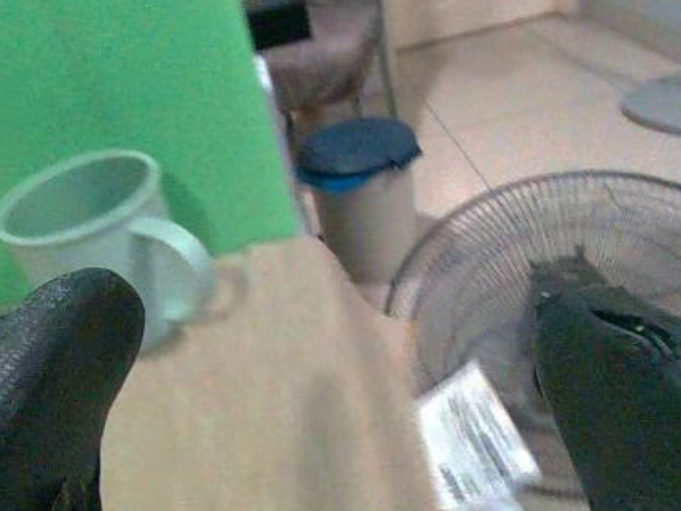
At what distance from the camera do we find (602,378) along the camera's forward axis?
0.085m

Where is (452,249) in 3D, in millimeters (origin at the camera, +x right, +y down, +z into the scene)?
(133, -7, 794)

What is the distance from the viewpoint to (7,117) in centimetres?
31.9

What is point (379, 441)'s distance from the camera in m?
0.260

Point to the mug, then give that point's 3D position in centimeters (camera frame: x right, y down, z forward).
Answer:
(94,234), at (-10.9, -0.9, 27.9)

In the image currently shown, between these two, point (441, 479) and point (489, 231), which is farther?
point (489, 231)

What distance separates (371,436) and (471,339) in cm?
58.2

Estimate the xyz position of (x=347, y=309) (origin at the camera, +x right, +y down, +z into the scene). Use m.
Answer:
(0.003, 0.028, 0.340)

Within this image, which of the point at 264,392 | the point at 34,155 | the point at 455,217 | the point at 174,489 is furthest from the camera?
the point at 455,217

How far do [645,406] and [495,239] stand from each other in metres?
0.735

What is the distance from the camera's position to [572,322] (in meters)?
0.093

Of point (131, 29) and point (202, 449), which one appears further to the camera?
point (131, 29)

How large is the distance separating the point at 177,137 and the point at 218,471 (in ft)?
0.577

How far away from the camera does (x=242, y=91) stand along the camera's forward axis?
0.333 metres

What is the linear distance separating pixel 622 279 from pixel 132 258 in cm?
67.4

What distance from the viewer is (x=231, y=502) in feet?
0.795

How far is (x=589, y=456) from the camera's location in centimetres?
8.8

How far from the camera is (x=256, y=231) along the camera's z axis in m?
0.380
